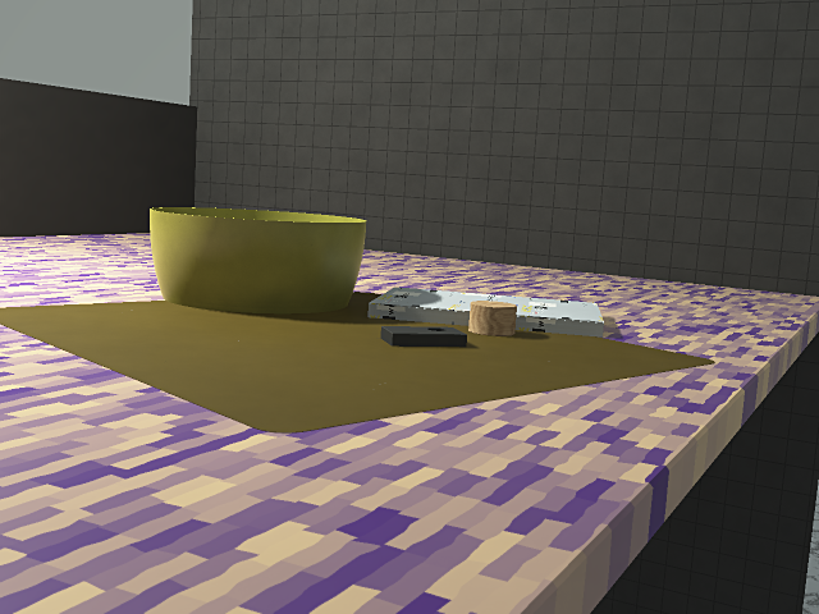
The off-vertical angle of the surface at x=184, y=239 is 4°.
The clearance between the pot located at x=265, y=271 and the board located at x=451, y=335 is 0.126 metres.
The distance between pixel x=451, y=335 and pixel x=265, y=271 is 0.195 metres.
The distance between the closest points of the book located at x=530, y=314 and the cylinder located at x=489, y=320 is 0.006 metres.
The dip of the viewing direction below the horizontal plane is 8°.
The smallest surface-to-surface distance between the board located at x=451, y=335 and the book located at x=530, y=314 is 0.081 metres.
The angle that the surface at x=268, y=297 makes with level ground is 74°.
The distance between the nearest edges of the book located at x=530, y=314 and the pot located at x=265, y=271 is 0.027 metres.
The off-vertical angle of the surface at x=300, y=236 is 2°.
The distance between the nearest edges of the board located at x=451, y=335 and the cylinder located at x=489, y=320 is 0.042 metres.
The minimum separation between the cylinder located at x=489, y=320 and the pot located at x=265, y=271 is 0.131 metres.
